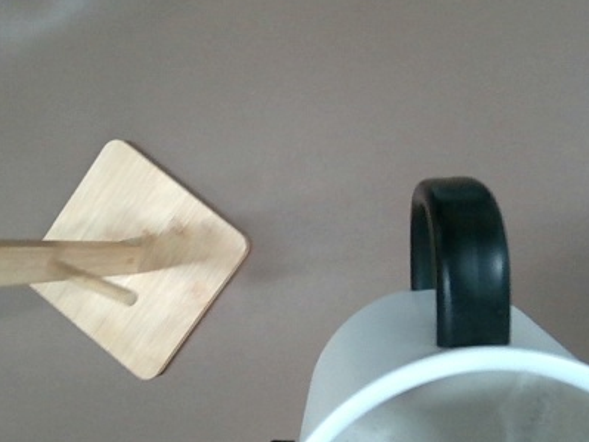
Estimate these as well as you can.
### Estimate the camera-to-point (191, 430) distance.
511 mm

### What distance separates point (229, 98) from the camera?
517 mm

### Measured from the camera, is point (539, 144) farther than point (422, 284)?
yes

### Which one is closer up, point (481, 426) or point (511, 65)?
point (481, 426)

